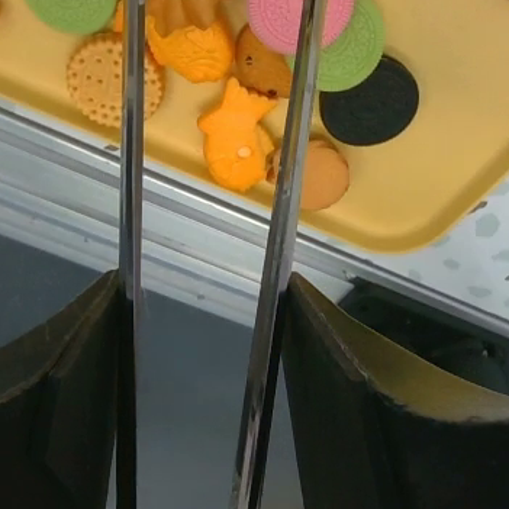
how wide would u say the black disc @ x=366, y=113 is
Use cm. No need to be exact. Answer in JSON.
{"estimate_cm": 5}
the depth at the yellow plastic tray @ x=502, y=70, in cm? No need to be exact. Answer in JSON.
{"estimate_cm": 26}
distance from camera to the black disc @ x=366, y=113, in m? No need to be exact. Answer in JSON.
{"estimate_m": 0.27}
